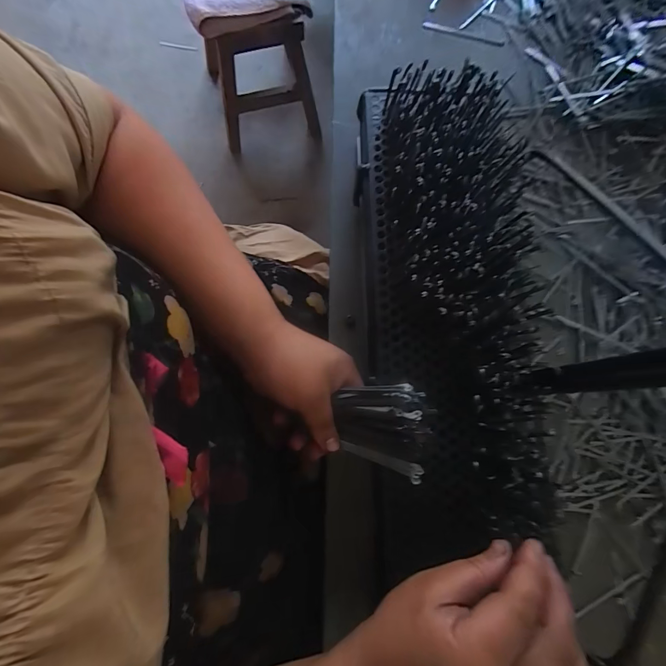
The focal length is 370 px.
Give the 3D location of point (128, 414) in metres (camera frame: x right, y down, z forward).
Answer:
(-0.115, 0.046, 0.208)

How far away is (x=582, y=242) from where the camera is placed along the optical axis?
44.2 cm

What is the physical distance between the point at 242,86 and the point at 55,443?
1.033 metres

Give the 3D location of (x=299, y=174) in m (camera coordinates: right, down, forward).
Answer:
(-0.091, -0.429, 1.001)

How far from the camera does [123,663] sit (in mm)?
167

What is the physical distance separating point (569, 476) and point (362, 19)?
0.599m

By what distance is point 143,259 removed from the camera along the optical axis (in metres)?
0.262

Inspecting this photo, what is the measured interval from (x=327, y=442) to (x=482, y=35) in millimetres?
566

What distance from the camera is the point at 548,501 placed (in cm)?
37.3

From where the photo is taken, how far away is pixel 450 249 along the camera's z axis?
29.9 centimetres

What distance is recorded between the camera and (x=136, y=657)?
173mm

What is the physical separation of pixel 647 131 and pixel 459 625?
57.0 cm

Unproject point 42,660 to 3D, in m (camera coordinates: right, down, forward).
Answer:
(-0.118, 0.133, 0.149)

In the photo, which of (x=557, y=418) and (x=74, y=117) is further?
(x=557, y=418)

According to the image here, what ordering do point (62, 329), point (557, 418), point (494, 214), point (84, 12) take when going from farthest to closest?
1. point (84, 12)
2. point (557, 418)
3. point (494, 214)
4. point (62, 329)

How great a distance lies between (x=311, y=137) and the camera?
95.5cm

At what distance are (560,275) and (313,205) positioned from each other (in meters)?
0.731

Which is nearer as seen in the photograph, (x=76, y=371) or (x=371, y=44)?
(x=76, y=371)

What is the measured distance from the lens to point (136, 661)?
0.172 m

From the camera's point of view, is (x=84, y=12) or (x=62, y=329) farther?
(x=84, y=12)

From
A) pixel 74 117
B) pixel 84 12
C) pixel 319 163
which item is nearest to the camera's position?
pixel 74 117

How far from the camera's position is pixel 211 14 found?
2.152ft

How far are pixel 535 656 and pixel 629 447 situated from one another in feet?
0.917
